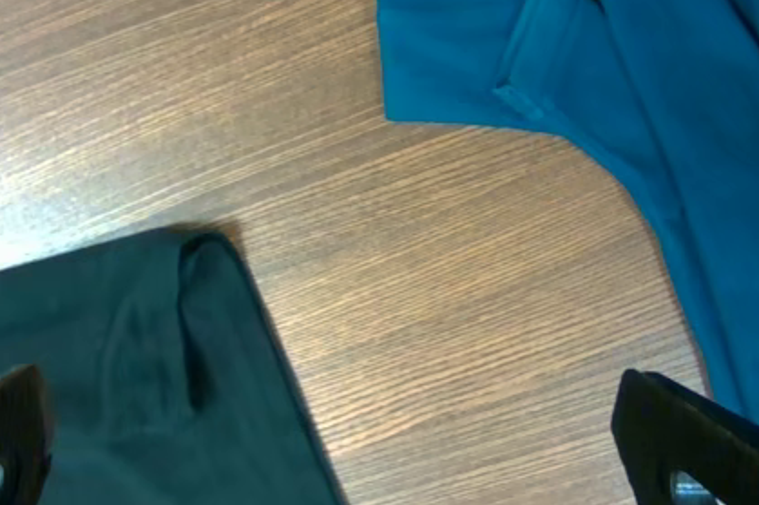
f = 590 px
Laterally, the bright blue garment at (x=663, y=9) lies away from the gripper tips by 161 millimetres right.
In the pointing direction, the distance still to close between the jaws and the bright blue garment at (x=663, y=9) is 238 millimetres.
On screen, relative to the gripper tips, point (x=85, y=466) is lower.
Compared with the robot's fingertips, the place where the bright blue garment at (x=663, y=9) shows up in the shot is higher.
